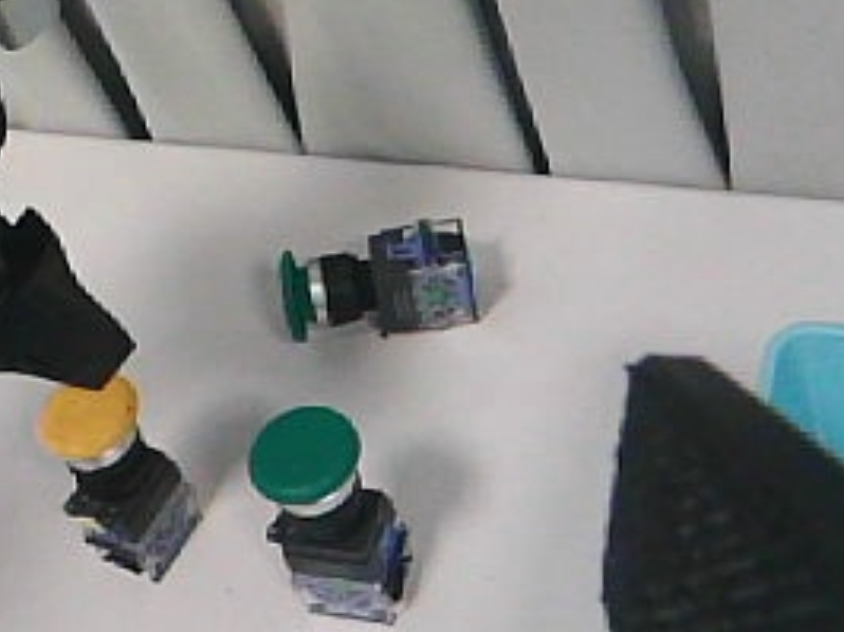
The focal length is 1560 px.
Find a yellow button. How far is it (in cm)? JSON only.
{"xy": [84, 427], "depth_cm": 55.6}
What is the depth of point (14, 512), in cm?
63.6
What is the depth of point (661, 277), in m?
0.623
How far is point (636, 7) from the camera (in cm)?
59.8
